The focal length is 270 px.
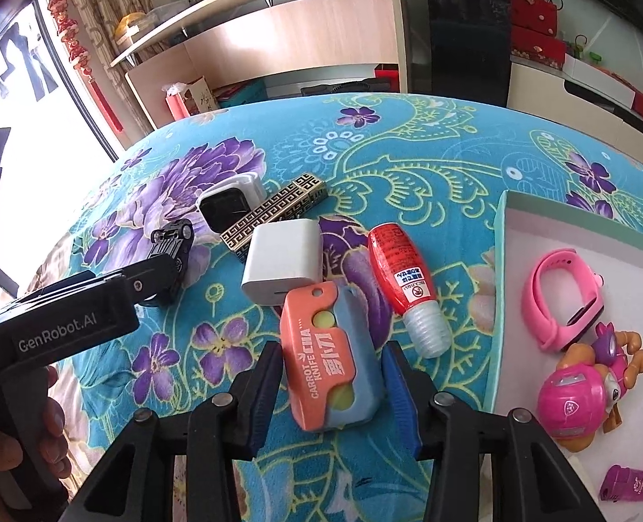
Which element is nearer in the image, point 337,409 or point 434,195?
point 337,409

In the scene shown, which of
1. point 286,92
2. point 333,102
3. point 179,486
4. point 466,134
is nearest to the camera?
point 179,486

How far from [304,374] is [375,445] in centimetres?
4.8

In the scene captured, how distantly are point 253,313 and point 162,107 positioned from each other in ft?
4.942

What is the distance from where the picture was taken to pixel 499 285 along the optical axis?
105 millimetres

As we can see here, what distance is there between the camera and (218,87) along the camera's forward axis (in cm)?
132.8

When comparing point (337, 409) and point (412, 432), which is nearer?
point (412, 432)

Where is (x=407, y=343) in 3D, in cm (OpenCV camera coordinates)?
(4.3, 4.1, 12.6)

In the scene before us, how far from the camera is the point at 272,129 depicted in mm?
277

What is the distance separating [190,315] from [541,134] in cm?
35.6

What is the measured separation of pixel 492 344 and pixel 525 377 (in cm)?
2.7

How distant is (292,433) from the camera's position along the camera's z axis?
10.9 centimetres

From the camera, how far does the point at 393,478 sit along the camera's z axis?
0.288ft

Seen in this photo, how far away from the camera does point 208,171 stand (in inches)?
10.17

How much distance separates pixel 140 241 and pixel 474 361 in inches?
10.93

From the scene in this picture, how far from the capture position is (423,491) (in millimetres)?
80

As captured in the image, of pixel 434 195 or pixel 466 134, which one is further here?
pixel 466 134

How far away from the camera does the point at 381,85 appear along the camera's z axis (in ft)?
3.364

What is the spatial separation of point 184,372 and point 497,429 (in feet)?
0.511

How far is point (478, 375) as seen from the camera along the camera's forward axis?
4.19 inches

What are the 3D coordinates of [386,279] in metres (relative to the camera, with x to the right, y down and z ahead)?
(0.033, 0.009, 0.134)

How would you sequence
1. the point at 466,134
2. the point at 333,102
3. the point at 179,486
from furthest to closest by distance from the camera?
1. the point at 333,102
2. the point at 466,134
3. the point at 179,486

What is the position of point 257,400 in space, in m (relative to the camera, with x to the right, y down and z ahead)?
(-0.021, 0.044, 0.077)
